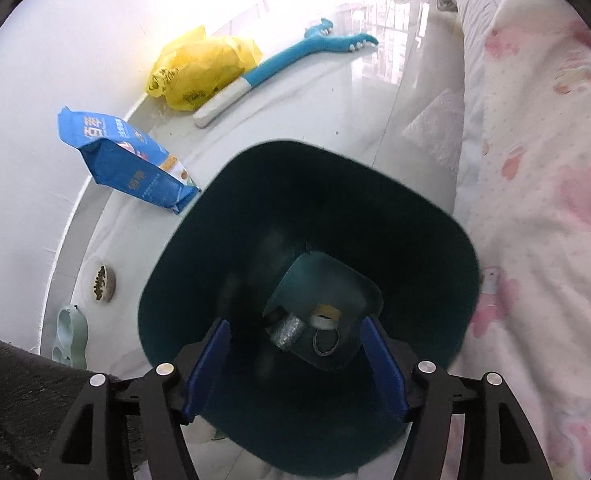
1. Quick check: how far is the surface at (254,250) from the surface at (255,400)? (Unit: m)
0.179 m
2. Report the depth value at the surface at (255,77). (Unit: m)
0.593 m
3. If you measured straight from the surface at (221,134) to the surface at (349,246) with a ruler, what would you get? (Unit: m)
0.455 m
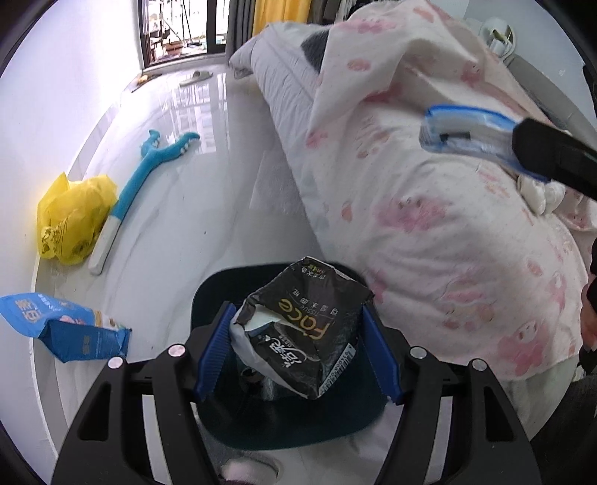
4. Quick check: how far is the surface at (137,261) from the surface at (318,285)? (Unit: m)
0.614 m
5. Report the depth value at the surface at (408,75). (Unit: m)
0.198 m
6. If you measured straight from the surface at (340,218) to the surface at (450,244) with a ruler, what would you get? (Unit: m)
0.161 m
